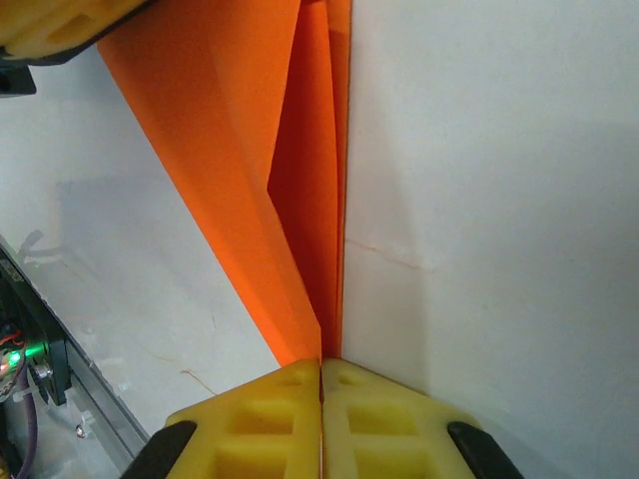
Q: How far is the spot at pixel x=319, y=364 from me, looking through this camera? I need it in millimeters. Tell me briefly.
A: The spot at pixel x=319, y=364 sits 87 mm from the camera.
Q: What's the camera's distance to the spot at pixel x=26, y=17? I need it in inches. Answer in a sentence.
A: Measured from the camera, the spot at pixel x=26, y=17 is 2.9 in away.
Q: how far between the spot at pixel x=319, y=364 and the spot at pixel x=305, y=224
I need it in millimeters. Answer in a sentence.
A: The spot at pixel x=319, y=364 and the spot at pixel x=305, y=224 sit about 31 mm from each other.
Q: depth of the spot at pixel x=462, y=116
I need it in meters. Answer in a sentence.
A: Measured from the camera, the spot at pixel x=462, y=116 is 0.060 m away.
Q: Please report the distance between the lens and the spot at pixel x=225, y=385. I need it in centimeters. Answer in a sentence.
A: Relative to the camera, the spot at pixel x=225, y=385 sits at a depth of 13.0 cm.
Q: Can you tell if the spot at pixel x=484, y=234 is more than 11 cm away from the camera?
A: no
